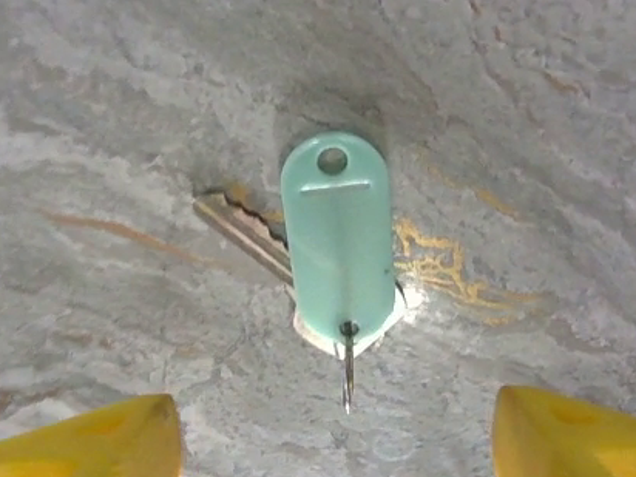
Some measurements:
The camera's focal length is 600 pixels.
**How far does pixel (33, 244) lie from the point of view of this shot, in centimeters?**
Estimated at 13.1cm.

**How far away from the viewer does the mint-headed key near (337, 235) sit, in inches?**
5.0in.

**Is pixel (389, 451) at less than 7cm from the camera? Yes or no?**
No.

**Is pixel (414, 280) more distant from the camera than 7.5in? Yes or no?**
No.

